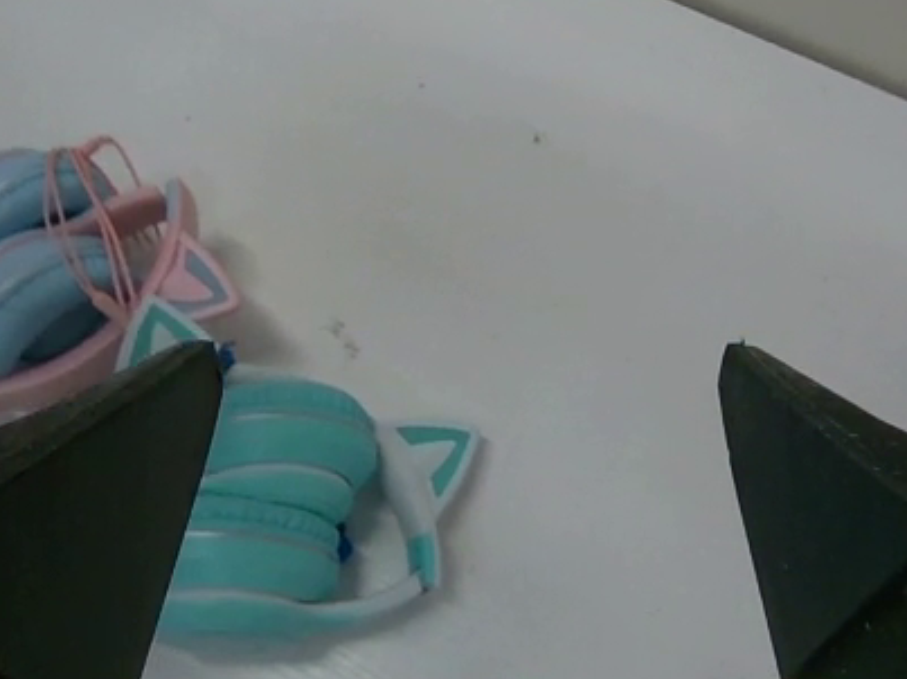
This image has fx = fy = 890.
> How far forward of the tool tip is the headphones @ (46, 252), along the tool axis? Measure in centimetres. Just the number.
17.8
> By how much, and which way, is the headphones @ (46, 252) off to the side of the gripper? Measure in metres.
0.205 to the left
